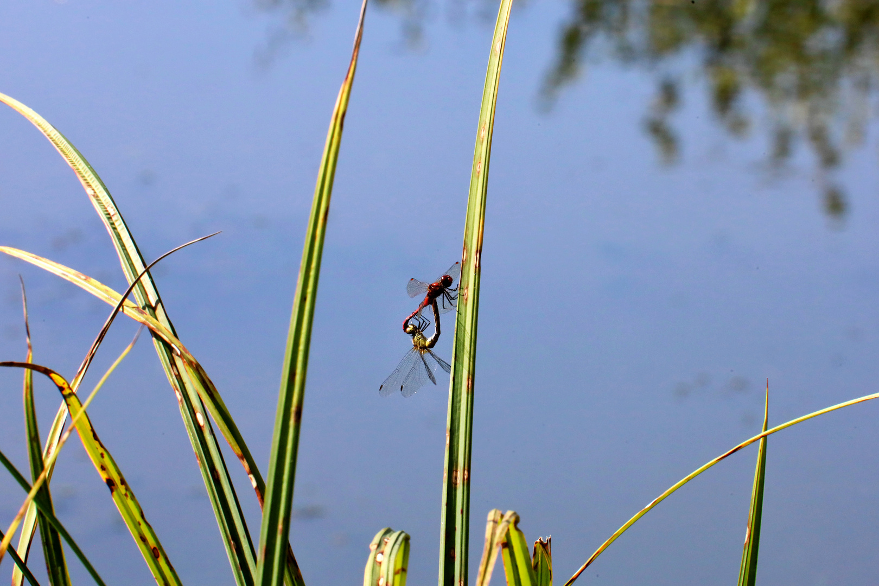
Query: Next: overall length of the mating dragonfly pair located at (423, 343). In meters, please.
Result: Best guess, 0.063 meters.
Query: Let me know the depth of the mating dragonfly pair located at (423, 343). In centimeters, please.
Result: Around 32.1 centimeters.
